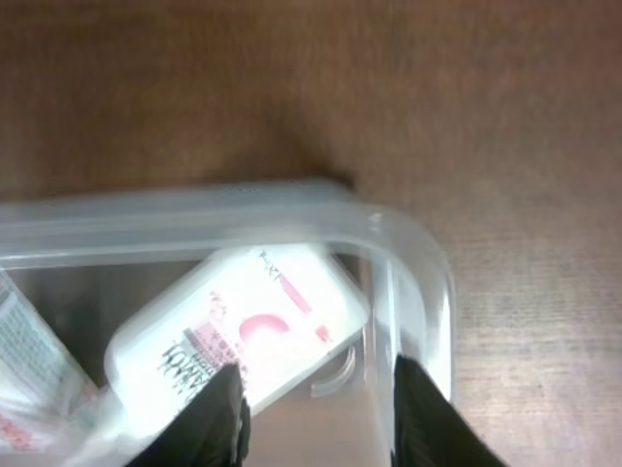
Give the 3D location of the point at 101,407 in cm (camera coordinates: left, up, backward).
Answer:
(10.5, -8.8, -20.8)

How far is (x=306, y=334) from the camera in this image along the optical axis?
0.166 m

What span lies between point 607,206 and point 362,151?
0.109 m

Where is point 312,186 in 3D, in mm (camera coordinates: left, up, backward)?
(-1, 21, -183)

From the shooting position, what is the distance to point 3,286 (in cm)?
15.9

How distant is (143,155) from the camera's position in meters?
0.181

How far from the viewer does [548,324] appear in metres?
0.201

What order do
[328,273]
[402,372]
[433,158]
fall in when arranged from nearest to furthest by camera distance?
1. [402,372]
2. [328,273]
3. [433,158]

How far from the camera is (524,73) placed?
168 mm

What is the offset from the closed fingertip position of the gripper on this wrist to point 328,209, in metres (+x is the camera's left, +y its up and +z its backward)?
(-0.010, 0.045, -0.092)

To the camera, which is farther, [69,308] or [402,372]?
[69,308]

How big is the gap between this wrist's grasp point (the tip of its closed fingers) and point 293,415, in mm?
141

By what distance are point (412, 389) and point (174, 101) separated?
0.148 metres

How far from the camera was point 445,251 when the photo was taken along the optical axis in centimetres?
19.1

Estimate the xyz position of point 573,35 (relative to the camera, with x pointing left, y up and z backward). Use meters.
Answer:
(-0.102, 0.077, -0.163)

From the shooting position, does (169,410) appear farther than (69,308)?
No

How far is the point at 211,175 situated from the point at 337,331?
0.085m

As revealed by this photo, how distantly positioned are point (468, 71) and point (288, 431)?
0.638 feet

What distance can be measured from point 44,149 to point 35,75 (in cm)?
3.1

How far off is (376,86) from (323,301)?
0.291 feet

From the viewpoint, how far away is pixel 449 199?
0.184 metres

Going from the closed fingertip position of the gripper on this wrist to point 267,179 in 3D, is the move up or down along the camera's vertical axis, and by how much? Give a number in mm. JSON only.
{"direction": "up", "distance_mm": 58}

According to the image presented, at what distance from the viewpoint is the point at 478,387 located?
0.213 m

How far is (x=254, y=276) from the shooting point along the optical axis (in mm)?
159

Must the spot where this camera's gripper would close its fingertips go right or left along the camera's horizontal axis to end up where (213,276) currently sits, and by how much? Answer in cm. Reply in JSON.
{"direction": "left", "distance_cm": 3.5}

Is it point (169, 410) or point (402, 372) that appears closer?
point (402, 372)

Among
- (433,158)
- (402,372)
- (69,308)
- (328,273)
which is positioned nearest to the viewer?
(402,372)
